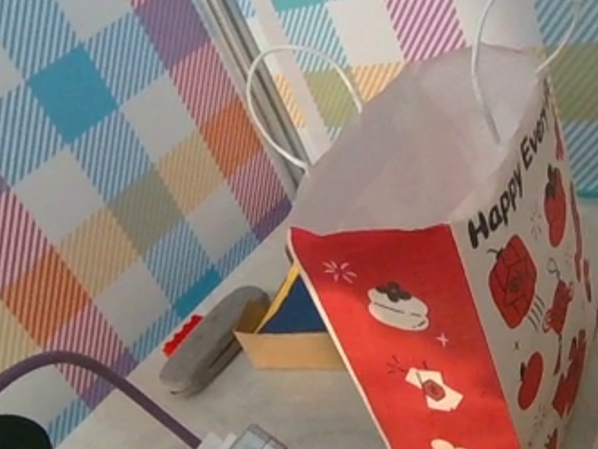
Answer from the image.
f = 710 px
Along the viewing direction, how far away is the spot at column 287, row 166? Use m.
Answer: The distance from the camera to the spot at column 287, row 166 is 1.10 m.
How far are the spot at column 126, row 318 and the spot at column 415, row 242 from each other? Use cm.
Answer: Straight-line distance, the spot at column 126, row 318 to the spot at column 415, row 242: 63 cm.
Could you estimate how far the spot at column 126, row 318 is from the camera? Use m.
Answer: From the lens, the spot at column 126, row 318 is about 0.93 m away.
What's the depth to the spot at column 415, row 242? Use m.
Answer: Seen from the camera, the spot at column 415, row 242 lies at a depth of 0.39 m.
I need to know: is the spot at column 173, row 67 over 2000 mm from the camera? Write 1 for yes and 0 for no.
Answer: 0
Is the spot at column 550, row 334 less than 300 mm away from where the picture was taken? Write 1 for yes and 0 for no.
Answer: 0
